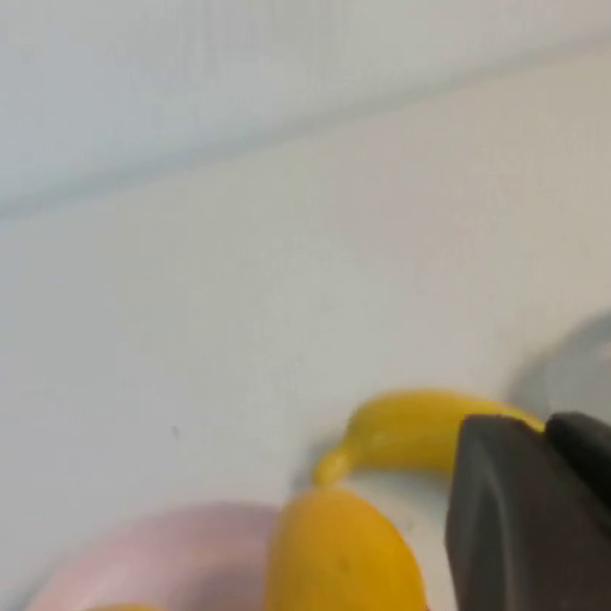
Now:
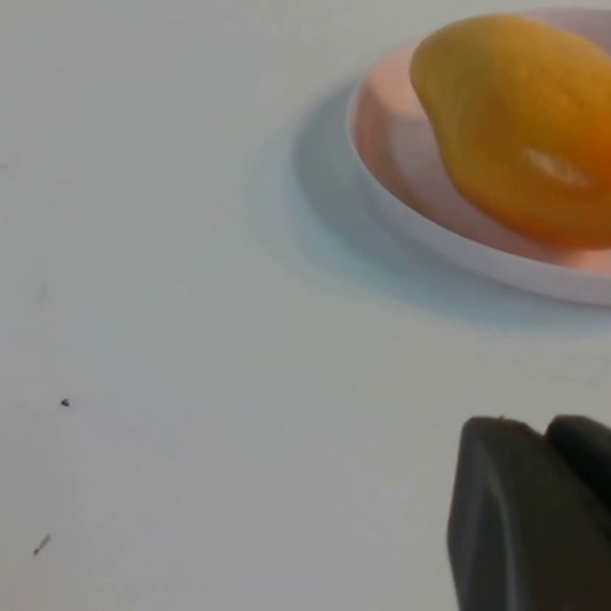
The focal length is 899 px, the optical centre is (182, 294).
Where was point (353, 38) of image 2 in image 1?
[12, 547]
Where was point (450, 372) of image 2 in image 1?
out of view
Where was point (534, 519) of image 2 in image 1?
on the gripper
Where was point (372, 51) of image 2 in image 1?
[33, 565]
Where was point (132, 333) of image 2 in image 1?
out of view
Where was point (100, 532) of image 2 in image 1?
out of view
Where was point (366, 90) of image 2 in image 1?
out of view
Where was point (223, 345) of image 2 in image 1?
out of view
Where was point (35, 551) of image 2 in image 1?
out of view
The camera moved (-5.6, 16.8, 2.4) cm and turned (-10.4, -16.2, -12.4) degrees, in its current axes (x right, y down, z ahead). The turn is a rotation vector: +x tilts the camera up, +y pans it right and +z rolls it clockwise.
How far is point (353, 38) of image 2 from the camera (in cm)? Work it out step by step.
In image 1: (12, 547)
Lens distortion: small
Without the rotation = (12, 547) rotated by (10.4, 16.2, 12.4) degrees = (238, 362)
Shift in y = 362 - 38 = 324 px
Pixels from centre = 362 - 294 = 68 px
Depth = (focal length * move down - pixels from centre * move ahead) / shift = (899 * 16.8 - 68 * 2.4) / 324 = (15103.2 - 163.2) / 324 = 14940 / 324 = 46.1 cm
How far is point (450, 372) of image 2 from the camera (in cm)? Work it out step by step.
In image 1: out of view, so can't triangulate
Depth ~ 29.0 cm
